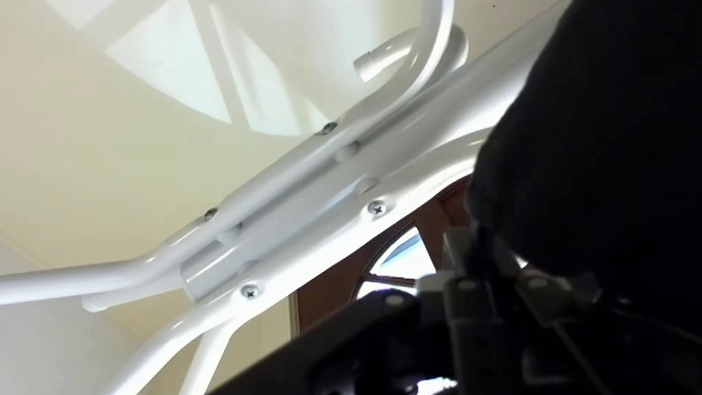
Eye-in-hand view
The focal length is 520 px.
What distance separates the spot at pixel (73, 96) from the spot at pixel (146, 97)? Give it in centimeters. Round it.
Approximately 19cm.
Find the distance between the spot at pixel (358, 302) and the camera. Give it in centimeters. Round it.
About 12cm from the camera.
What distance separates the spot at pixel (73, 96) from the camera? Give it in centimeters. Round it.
The camera is 150cm from the spot at pixel (73, 96).
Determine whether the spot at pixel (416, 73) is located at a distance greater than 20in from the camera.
no
